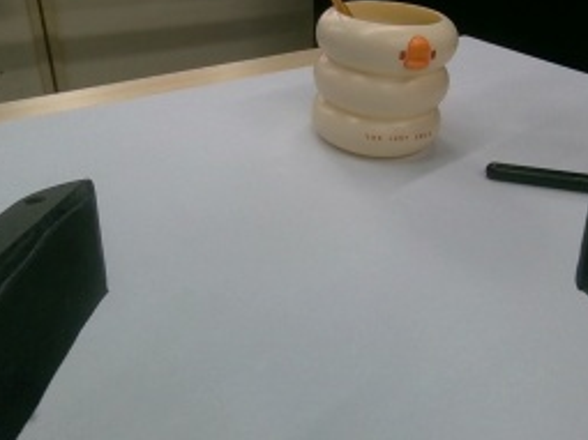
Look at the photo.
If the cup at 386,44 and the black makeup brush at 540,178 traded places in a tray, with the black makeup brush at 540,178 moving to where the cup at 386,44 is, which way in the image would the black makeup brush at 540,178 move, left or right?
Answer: left
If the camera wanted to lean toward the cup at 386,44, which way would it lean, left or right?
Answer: right
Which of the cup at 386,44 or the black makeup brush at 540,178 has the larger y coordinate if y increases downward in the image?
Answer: the black makeup brush
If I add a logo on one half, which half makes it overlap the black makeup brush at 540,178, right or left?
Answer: right
